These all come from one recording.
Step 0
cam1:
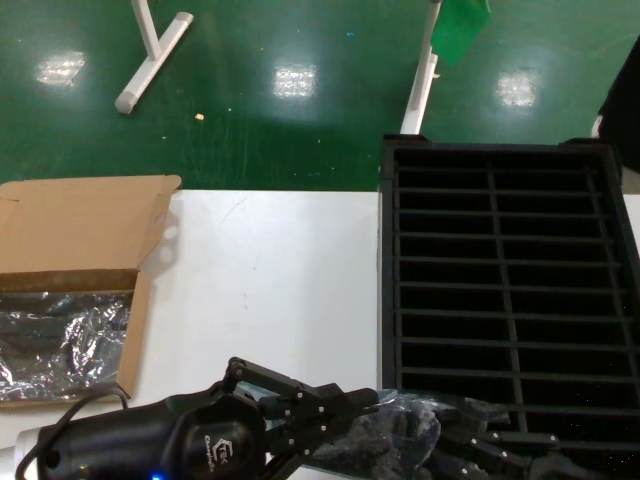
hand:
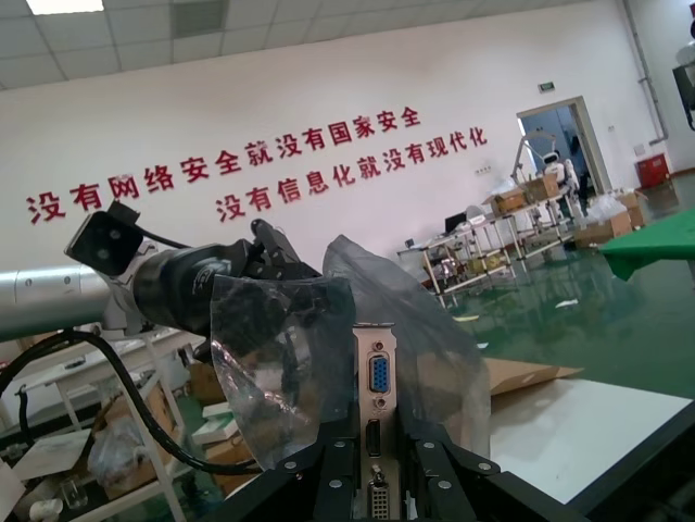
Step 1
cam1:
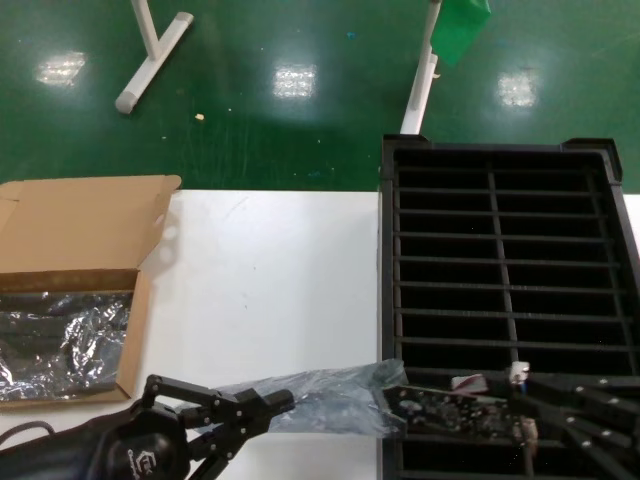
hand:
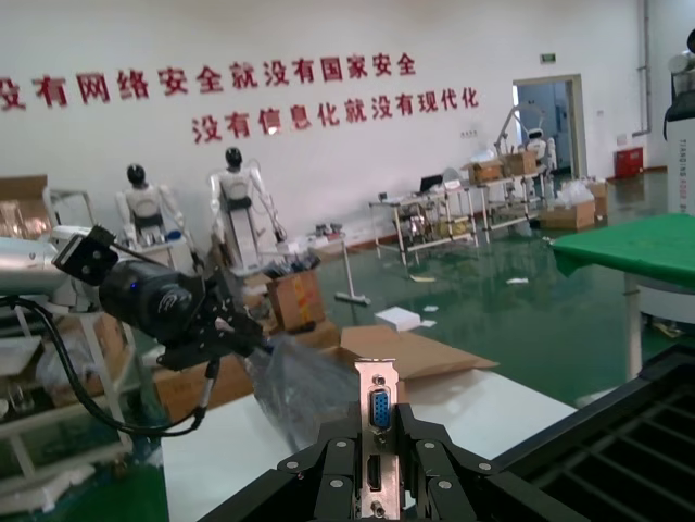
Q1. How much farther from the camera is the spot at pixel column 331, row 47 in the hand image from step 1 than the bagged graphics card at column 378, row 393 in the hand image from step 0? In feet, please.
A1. 16.6 feet

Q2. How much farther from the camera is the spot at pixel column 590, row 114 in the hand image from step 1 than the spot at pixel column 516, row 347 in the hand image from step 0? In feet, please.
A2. 12.1 feet

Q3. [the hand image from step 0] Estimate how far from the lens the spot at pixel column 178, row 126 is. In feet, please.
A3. 15.5 feet

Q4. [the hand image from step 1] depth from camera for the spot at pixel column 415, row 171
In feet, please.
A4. 18.9 feet

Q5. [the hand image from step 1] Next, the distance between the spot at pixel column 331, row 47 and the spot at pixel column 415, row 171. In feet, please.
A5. 6.2 feet

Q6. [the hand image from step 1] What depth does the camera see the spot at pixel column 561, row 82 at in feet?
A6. 21.1 feet

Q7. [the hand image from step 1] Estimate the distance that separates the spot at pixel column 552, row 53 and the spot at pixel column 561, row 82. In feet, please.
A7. 1.5 feet

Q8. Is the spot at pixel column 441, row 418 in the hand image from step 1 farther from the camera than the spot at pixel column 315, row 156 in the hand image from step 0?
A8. no

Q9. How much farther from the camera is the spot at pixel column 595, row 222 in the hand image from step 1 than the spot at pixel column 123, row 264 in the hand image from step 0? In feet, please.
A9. 14.6 feet

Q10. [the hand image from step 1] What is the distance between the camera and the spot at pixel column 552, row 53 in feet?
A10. 20.5 feet

